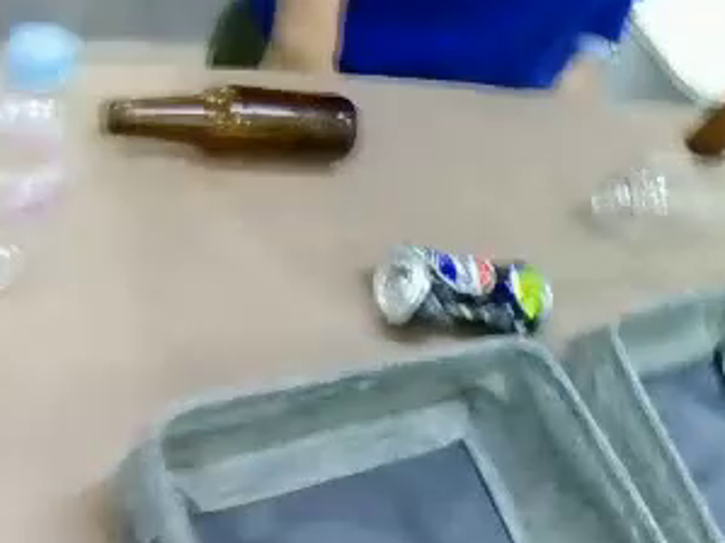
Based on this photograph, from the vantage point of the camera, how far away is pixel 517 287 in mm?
633

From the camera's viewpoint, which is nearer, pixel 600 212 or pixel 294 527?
pixel 294 527

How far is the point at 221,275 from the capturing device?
0.581m

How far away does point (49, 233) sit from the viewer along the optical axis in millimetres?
538

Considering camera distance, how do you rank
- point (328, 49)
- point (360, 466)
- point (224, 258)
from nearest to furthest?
point (360, 466) → point (224, 258) → point (328, 49)

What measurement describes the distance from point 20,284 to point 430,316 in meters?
0.271

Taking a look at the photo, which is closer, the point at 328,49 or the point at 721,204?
the point at 328,49

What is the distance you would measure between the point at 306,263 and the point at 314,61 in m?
0.249

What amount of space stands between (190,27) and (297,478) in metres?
1.889

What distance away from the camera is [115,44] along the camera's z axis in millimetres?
2034

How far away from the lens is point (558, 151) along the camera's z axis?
34.70 inches

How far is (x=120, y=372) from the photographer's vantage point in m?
0.503

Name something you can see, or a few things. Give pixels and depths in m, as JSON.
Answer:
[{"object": "Bottle basket", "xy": [418, 541], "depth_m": 0.513}, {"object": "black can", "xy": [459, 292], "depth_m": 0.620}]

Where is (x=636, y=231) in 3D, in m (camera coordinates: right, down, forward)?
(0.277, -0.043, 0.866)

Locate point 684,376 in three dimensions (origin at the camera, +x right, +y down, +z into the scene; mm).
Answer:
(286, 93, 743)

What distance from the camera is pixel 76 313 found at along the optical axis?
0.513 m

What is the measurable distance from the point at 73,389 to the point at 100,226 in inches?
4.82

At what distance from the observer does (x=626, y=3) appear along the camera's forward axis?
34.73 inches
